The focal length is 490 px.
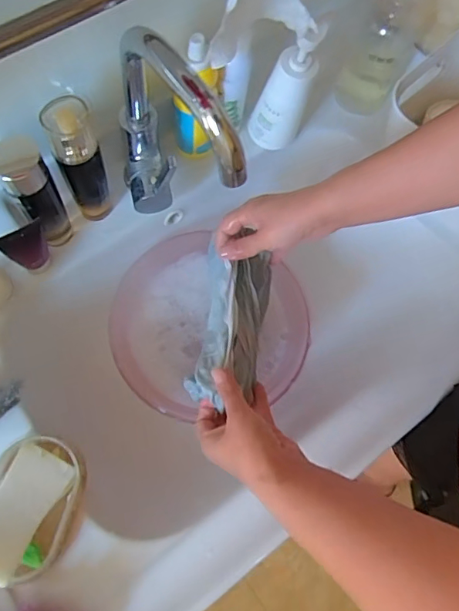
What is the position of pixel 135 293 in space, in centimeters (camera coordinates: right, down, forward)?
(-12.2, -1.6, 62.1)

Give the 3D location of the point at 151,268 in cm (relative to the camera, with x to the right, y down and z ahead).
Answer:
(-10.2, -4.9, 62.7)

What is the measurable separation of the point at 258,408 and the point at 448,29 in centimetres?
54.0

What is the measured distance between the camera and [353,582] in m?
0.305

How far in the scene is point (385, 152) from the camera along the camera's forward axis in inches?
16.42

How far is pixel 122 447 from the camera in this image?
2.120 ft

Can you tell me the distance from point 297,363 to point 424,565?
1.046ft

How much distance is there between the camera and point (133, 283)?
620 millimetres

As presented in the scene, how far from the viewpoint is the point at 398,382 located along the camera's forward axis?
0.548 metres

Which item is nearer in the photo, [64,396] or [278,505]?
[278,505]

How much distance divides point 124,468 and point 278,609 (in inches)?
27.04

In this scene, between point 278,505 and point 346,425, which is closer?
point 278,505

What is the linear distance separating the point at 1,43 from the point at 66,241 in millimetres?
267

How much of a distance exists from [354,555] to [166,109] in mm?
512

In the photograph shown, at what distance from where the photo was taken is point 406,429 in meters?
0.512

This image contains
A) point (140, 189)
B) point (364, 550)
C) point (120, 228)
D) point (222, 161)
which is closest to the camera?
point (364, 550)

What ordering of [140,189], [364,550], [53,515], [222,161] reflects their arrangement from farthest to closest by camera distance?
[140,189]
[53,515]
[222,161]
[364,550]

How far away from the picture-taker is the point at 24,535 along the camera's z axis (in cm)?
42.4

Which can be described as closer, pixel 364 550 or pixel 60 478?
pixel 364 550

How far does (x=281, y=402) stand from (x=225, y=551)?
0.165 m

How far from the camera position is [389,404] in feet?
1.742

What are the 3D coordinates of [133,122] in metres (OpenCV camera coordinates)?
(-0.100, -0.191, 0.493)

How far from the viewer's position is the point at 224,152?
398mm
